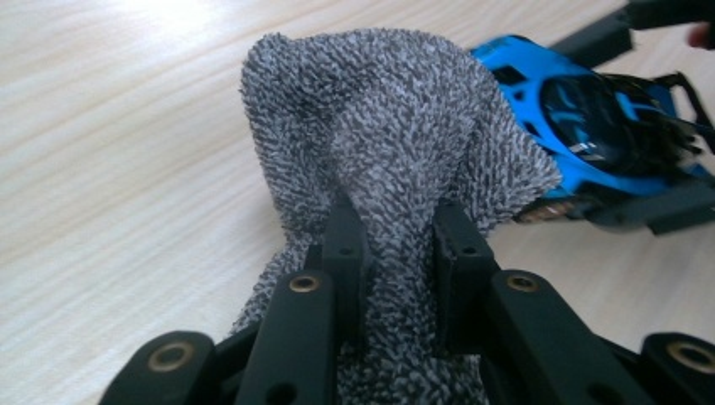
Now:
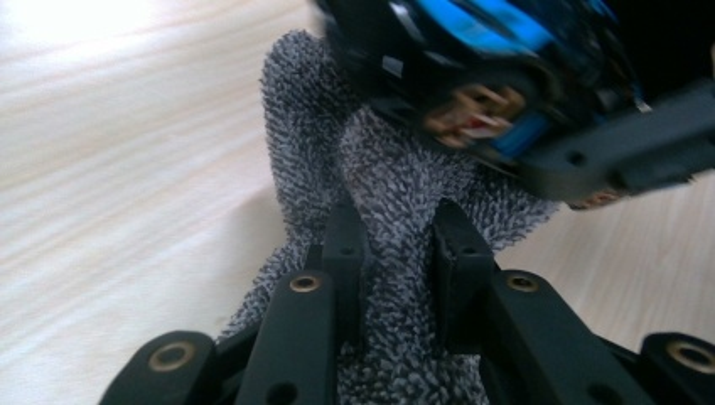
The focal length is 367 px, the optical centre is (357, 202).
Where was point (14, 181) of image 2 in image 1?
[219, 146]
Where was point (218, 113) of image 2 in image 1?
hidden
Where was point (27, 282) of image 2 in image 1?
[238, 220]
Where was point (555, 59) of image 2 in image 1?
moved
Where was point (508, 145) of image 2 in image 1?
moved
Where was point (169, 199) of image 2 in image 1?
hidden
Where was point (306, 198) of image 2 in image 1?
moved
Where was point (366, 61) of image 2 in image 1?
moved
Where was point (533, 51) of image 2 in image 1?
moved
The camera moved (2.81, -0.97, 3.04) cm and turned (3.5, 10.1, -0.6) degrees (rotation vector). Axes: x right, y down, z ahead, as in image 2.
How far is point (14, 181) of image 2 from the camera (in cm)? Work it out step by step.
In image 1: (219, 146)
Lens distortion: small
Without the rotation = (219, 146) rotated by (-3.5, -10.1, 0.6) degrees = (141, 163)
Disparity in x = 141 - 14 = 127 px
Pixels from centre = 141 - 357 = -216 px
Depth = (focal length * move right - pixels from centre * move ahead) / disparity = (367 * 2.81 - (-216) * 3.04) / 127 = (1031.27 - (-656.64)) / 127 = 1687.91 / 127 = 13.3 cm
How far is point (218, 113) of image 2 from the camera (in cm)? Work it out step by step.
In image 1: hidden, so can't triangulate
Depth ~ 17.4 cm
